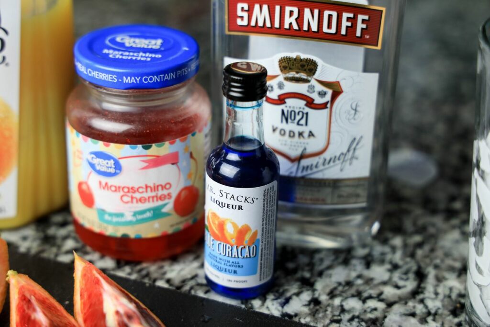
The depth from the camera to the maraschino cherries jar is 47 centimetres.
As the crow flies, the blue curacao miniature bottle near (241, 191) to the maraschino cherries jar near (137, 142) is 6 centimetres.
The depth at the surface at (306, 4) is 46 centimetres.
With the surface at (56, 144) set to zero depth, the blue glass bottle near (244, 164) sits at -8 centimetres.
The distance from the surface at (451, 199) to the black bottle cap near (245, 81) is 19 centimetres.
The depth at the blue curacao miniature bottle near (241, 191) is 45 centimetres.
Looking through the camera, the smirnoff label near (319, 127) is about 49 centimetres away.
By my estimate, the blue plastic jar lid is 47 centimetres from the camera.
